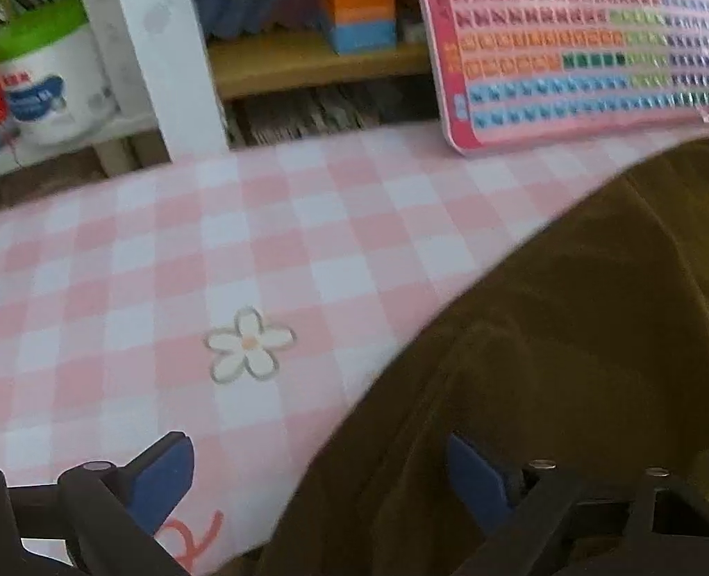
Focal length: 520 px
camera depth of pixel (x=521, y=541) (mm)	71
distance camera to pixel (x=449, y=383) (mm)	170
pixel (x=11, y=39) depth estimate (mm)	277
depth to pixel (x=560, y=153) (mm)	304
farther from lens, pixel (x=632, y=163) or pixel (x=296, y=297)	pixel (x=632, y=163)
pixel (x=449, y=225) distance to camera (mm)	264
